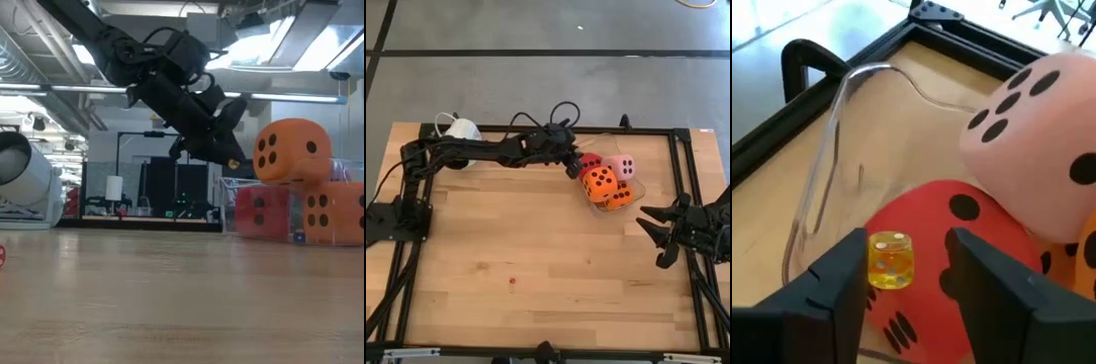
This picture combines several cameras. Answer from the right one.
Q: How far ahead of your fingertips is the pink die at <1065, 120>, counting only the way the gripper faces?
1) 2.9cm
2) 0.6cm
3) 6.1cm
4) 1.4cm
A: 3
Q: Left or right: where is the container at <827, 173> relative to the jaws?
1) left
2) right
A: 1
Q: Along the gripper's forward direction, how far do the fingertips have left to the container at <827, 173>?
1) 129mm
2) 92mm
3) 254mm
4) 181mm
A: 4
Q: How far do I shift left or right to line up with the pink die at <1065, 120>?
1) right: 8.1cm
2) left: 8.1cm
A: 1
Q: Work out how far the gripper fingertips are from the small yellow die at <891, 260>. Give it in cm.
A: 1.0cm
